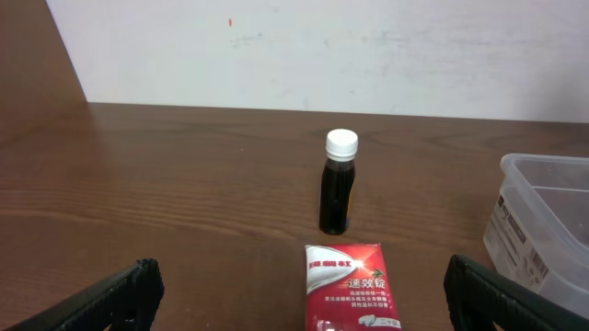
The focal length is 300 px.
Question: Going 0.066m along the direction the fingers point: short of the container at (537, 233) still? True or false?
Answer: True

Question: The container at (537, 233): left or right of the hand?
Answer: Right

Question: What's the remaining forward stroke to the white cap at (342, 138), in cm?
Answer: 19.3cm

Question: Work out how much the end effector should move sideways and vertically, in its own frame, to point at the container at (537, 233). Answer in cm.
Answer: Right: 18.6cm / down: 7.5cm

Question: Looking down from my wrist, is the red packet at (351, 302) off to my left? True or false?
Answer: False

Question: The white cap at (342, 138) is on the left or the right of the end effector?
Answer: Right

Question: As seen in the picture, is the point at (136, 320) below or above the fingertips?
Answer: Below

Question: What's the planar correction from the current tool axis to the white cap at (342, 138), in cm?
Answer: Right: 4.3cm / down: 2.8cm

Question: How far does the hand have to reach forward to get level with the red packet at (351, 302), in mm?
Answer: 86mm

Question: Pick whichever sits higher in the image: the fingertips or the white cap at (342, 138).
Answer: The white cap at (342, 138)

